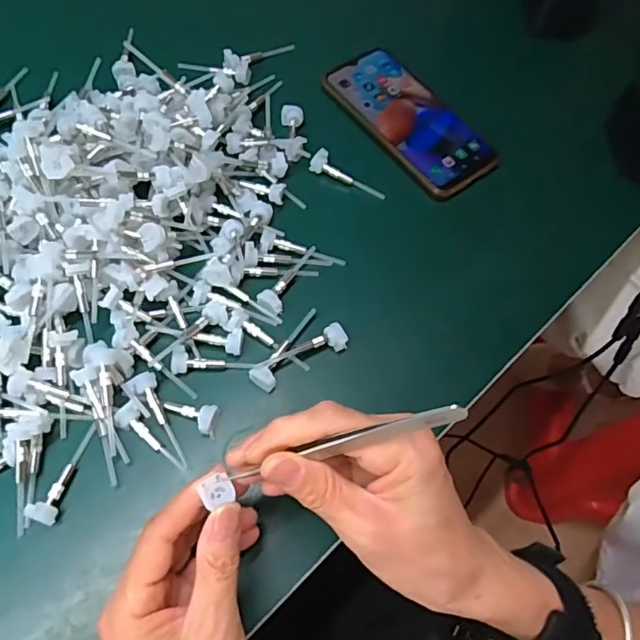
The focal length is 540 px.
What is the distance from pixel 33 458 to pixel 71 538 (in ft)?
0.18

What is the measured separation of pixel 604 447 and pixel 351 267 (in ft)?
2.25

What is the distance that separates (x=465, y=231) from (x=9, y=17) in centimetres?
46.9

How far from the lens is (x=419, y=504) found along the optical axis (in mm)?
238

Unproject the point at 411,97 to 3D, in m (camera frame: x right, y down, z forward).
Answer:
(0.082, -0.199, 0.485)

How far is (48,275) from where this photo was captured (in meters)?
0.36

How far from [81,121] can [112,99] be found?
48mm

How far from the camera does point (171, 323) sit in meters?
0.38

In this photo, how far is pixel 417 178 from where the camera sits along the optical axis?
0.45m

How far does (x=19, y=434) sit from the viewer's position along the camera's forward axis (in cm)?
32.1

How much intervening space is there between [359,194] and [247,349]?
0.16 m

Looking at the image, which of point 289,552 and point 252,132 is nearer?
point 289,552

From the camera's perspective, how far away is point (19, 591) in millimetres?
312

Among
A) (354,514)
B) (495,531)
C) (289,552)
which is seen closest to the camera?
(354,514)

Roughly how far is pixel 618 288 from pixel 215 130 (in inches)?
17.96

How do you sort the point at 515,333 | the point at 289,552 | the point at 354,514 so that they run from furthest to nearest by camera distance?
the point at 515,333 > the point at 289,552 > the point at 354,514

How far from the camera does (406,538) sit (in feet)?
0.78

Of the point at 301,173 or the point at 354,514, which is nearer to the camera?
the point at 354,514

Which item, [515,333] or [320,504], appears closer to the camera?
[320,504]

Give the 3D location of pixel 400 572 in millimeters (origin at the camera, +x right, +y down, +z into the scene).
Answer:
(36, 113, 242)

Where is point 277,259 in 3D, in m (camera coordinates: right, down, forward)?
(-0.032, -0.046, 0.408)

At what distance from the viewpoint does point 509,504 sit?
1048mm

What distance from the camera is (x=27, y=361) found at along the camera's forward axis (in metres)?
0.34
